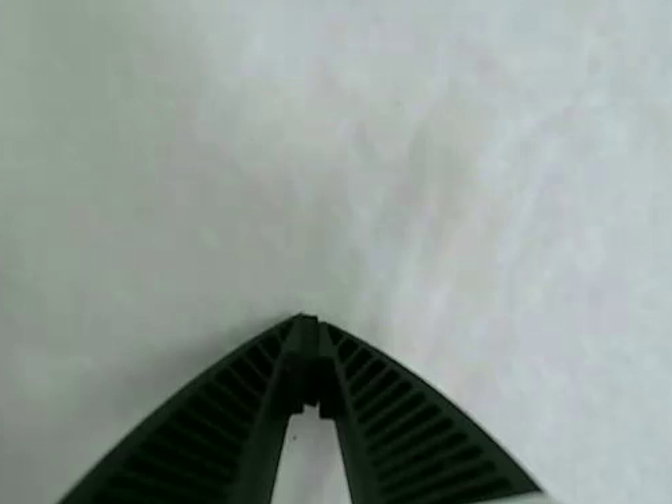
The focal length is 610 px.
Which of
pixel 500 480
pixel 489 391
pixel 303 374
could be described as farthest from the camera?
pixel 489 391

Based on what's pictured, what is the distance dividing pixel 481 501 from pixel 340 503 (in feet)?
0.22

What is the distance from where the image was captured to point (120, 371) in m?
0.14

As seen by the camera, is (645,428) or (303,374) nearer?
(303,374)

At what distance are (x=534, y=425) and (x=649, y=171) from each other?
2.58 inches

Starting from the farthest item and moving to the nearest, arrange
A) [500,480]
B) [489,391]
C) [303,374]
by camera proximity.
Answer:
[489,391] > [303,374] > [500,480]

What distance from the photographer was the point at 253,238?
136mm

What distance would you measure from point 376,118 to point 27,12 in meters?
0.08

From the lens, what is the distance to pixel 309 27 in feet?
0.43

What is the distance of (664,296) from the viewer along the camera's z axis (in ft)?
0.47

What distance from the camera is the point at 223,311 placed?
0.14m

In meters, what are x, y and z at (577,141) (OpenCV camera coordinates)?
(0.057, -0.026, 0.142)

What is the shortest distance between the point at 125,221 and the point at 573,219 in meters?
0.10

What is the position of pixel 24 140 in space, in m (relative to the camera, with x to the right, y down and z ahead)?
(-0.069, -0.025, 0.137)

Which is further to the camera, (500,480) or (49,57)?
(49,57)

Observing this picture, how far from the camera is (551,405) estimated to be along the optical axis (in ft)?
0.47

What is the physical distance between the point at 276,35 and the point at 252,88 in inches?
0.49

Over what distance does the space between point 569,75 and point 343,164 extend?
0.06m

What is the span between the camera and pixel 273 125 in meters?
0.13

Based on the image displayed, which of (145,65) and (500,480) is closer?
(500,480)

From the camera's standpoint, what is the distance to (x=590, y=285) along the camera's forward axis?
142 millimetres

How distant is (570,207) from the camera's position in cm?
14.2

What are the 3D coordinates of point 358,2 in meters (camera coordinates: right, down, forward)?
(0.005, -0.054, 0.132)
